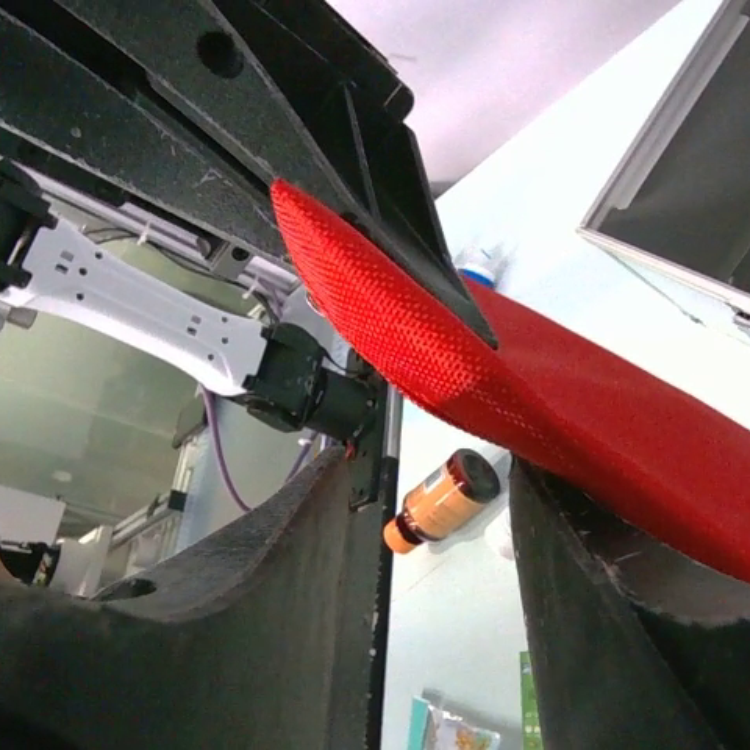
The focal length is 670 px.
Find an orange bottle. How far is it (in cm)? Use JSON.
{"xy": [461, 485], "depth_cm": 48.5}
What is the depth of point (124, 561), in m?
1.11
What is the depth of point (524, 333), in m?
0.17
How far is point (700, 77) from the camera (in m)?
0.34
